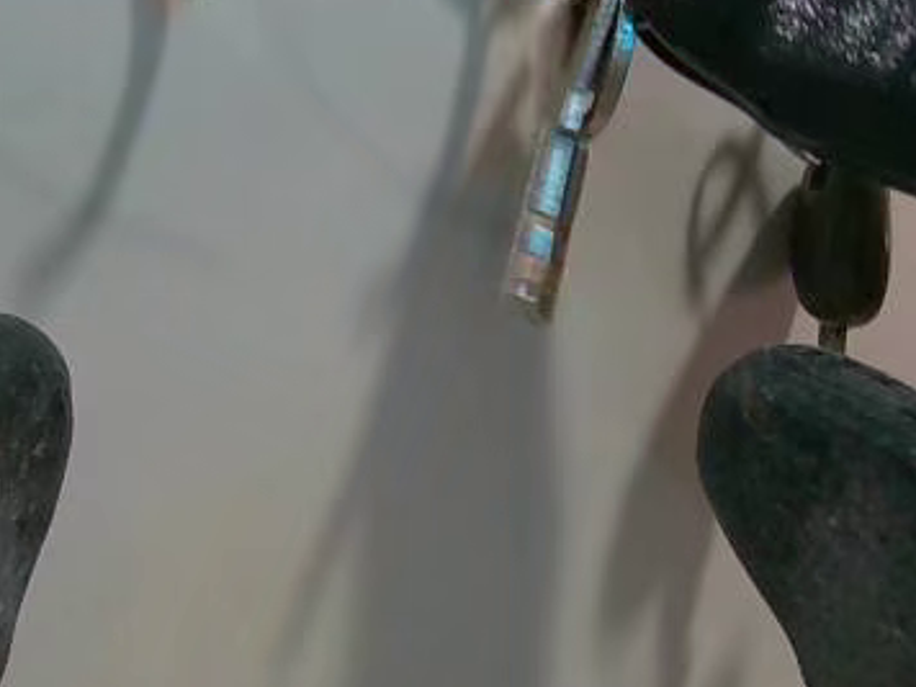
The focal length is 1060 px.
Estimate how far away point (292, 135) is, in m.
0.168
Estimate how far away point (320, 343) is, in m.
0.178
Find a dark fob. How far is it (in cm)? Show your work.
Pixel: (840, 250)
Edge pixels: (791, 257), (888, 257)
Size in pixels = 888 − 791 = 97 px
Actual size ≈ 1.7 cm
Depth = focal length × actual size ÷ size in pixels = 1060 × 1.7 ÷ 97 = 18.6 cm
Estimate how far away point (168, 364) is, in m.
0.168
